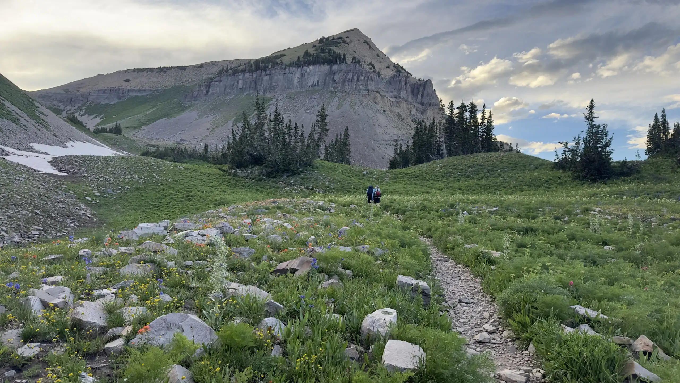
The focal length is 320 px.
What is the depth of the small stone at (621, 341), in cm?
517.2
